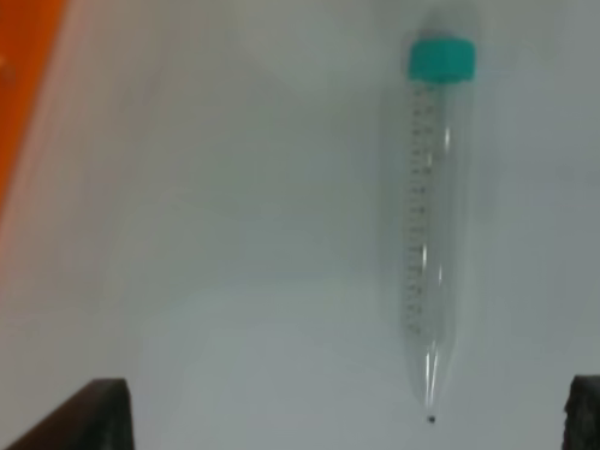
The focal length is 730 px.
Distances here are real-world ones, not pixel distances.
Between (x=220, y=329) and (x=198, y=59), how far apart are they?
0.308 feet

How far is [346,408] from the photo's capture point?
0.806ft

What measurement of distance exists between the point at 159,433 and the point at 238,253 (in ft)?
0.225

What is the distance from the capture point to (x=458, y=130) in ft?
0.797

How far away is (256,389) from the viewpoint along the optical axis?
251mm

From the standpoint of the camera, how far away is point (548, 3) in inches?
9.43

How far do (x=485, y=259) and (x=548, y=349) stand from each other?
0.035 metres

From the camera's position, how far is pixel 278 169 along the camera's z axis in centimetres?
25.2

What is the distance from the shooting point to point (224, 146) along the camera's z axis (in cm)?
25.6

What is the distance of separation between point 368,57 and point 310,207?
54 millimetres

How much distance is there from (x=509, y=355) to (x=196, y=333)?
10.6cm

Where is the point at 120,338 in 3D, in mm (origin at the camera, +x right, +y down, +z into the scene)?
(-63, 40, 260)

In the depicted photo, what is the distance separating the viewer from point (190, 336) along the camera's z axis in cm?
25.6

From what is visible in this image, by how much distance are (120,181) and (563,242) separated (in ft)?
0.499

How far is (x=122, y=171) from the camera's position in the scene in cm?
26.2

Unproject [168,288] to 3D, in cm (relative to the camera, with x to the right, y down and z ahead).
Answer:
(-4.6, 2.2, 25.7)

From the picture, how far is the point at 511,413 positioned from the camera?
9.33 inches

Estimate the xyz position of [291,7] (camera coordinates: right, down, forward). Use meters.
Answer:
(-0.003, -0.074, 0.254)
